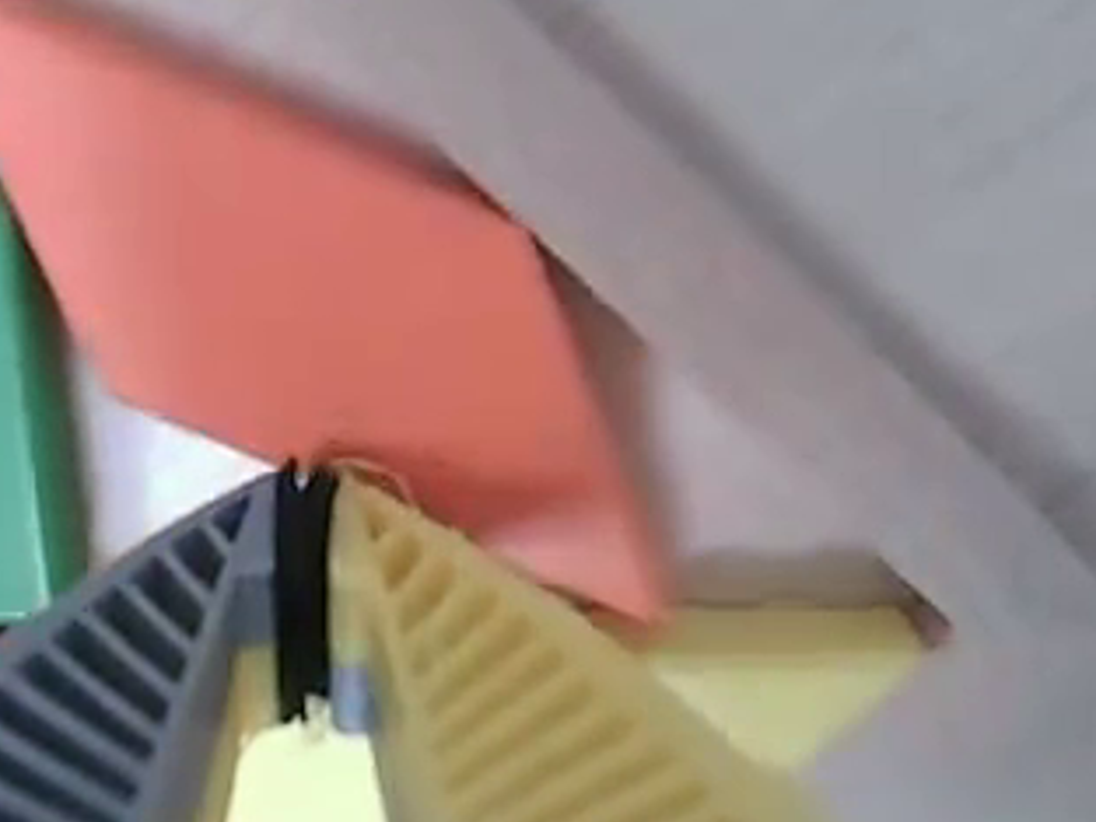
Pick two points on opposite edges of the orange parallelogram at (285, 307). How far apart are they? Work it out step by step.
Actual size ≈ 2.8 cm
Endpoints: (226, 445), (366, 120)
Apparent size = √((366 − 226)² + (445 − 120)²) = 354 px
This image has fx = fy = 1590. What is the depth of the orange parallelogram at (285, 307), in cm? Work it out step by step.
Depth = focal length × actual size / apparent size = 1590 × 2.8 / 354 = 12.6 cm
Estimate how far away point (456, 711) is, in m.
0.10
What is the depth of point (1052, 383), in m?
0.13
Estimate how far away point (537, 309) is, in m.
0.12
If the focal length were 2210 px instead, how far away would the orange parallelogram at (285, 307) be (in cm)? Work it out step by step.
Depth = focal length × actual size / apparent size = 2210 × 2.8 / 354 = 17.5 cm
